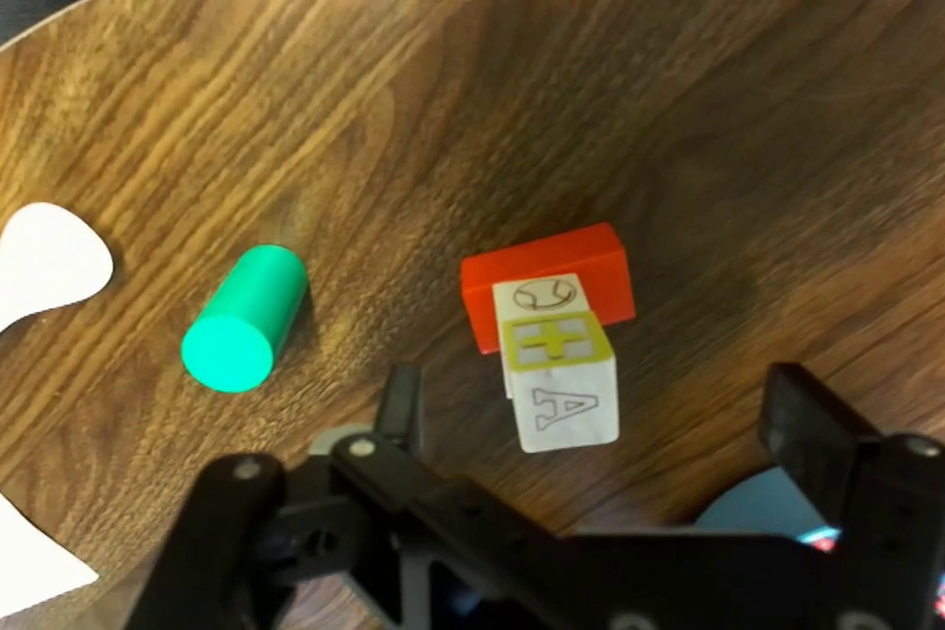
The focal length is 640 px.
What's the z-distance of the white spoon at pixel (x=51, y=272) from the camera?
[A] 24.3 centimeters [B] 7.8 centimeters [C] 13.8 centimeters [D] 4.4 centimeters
A
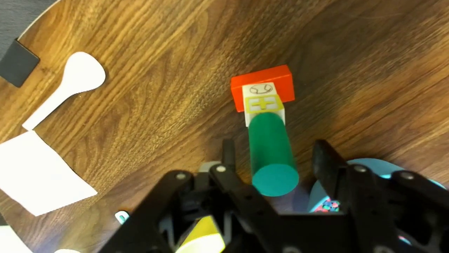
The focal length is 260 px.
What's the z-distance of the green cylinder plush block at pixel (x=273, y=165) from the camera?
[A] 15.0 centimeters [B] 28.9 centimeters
A
